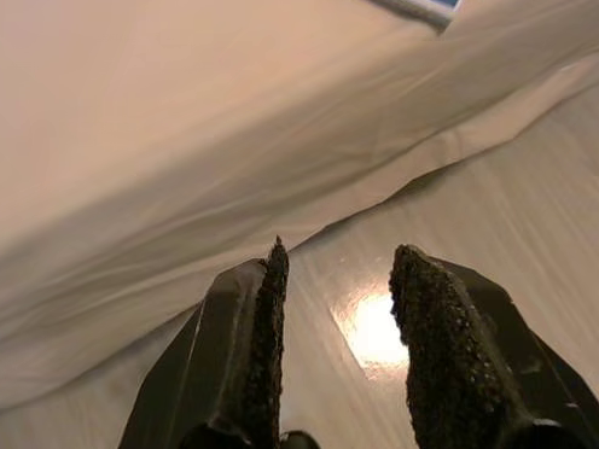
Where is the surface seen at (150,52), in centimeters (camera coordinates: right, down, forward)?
(-9.0, -10.4, 29.4)

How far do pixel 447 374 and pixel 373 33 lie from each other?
0.876 feet

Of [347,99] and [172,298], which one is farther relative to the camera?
[172,298]

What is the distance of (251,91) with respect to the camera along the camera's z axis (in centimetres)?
29.2

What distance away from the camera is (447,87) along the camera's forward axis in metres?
0.366

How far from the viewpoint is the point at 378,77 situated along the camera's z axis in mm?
311

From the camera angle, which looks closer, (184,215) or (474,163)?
(184,215)

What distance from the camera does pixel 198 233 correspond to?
0.359 meters

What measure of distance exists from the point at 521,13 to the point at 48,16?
305 millimetres

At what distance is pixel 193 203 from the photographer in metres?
0.319

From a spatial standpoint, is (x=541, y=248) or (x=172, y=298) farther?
(x=541, y=248)

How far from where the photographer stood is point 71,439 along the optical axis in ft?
2.149

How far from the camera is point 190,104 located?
0.950 ft

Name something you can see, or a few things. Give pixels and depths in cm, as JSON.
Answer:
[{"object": "floor", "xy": [531, 210], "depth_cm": 72.6}]

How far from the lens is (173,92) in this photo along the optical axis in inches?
11.43

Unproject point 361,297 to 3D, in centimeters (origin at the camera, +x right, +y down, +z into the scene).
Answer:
(8.9, 10.5, 70.2)

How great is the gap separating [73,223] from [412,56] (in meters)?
0.232

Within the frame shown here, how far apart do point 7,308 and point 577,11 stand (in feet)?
1.489
